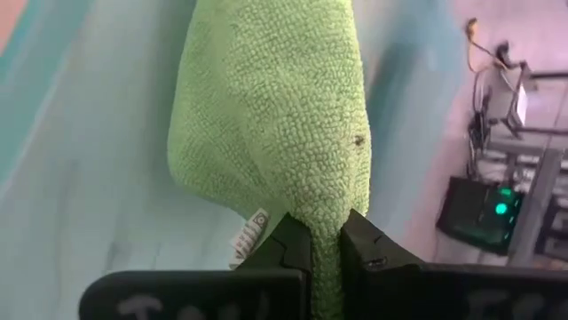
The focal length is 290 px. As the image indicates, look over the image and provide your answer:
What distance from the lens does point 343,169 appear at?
0.310ft

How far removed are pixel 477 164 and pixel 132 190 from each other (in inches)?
101.41

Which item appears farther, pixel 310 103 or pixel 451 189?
pixel 451 189

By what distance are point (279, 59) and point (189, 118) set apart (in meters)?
0.055

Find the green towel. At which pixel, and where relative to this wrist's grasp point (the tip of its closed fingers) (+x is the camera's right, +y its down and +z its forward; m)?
(324,220), offset (0.001, -0.001, -0.023)

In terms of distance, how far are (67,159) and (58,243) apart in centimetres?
3.9

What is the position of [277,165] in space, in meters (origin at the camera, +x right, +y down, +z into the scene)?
(-0.002, 0.001, 0.098)

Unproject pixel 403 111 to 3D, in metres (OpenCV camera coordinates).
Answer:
(0.113, -0.048, 0.273)

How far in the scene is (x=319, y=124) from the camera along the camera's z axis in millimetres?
98

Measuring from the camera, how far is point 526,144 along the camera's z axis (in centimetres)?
206.1

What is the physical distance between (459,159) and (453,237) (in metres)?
0.605

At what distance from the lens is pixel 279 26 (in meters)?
0.107

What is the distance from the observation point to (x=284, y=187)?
0.311ft

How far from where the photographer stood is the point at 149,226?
151 mm

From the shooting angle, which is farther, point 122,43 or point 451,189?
point 451,189

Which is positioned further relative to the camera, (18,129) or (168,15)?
(168,15)

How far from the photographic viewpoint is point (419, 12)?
0.852 ft

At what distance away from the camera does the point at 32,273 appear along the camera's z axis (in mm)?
126
